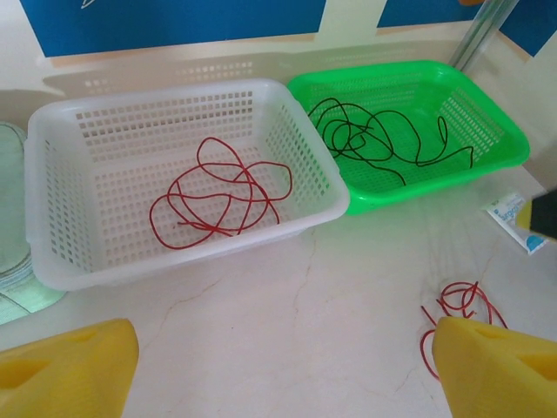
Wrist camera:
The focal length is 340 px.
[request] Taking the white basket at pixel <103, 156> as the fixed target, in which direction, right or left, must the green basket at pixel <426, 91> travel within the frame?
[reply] Left.
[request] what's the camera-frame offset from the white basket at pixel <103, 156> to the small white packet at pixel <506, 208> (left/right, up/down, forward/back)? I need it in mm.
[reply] Right: 655 millimeters, down: 77 millimeters, forward: 94 millimeters.
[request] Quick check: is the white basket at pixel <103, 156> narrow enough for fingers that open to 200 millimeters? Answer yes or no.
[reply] No.
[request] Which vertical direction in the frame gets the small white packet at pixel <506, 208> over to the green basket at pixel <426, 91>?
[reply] Up.
